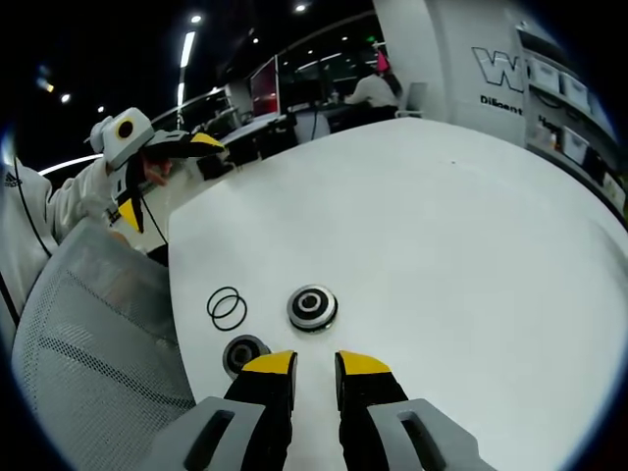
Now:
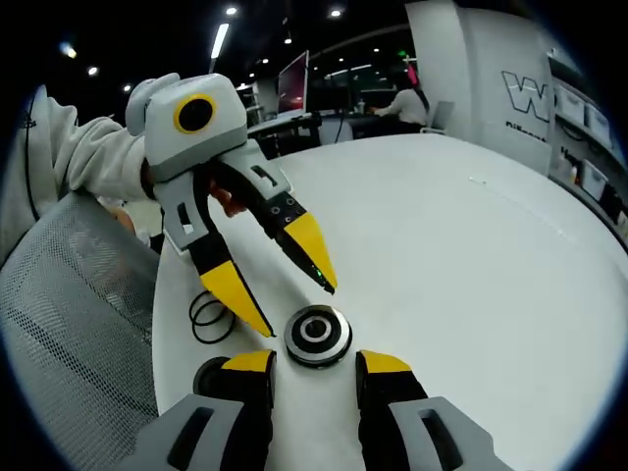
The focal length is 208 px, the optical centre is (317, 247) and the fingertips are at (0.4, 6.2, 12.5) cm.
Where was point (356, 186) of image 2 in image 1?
[334, 182]
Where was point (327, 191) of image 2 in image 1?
[309, 190]
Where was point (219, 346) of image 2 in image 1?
[236, 331]
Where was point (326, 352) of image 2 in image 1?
[318, 318]
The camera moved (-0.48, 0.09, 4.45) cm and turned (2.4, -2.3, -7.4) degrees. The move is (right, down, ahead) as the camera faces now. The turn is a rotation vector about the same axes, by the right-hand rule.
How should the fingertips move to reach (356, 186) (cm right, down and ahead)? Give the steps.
Match in image 1: (334, 182)
Lens distortion: small
Without the rotation = (334, 182) rotated by (-2.4, 2.3, 7.4) degrees = (350, 194)
Parallax in y = 194 - 186 = 8 px, too small to triangulate
Estimated depth ≈ 32.9 cm
Right of the camera ≈ 6.5 cm
Down from the camera ≈ -10.0 cm
Offset = (right, down, depth) - fingertips = (6.5, -10.0, 32.9) - (0.4, 6.2, 12.5) = (6.1, -16.2, 20.4) cm
Is that point where the fingertips would close? no
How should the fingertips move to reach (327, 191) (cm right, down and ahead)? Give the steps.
Match in image 1: (309, 190)
Lens distortion: small
Without the rotation = (309, 190) rotated by (-2.4, 2.3, 7.4) degrees = (324, 199)
Parallax in y = 199 - 191 = 8 px, too small to triangulate
Estimated depth ≈ 32.5 cm
Right of the camera ≈ 1.6 cm
Down from the camera ≈ -8.9 cm
Offset = (right, down, depth) - fingertips = (1.6, -8.9, 32.5) - (0.4, 6.2, 12.5) = (1.2, -15.1, 20.0) cm
Is that point where the fingertips would close? no
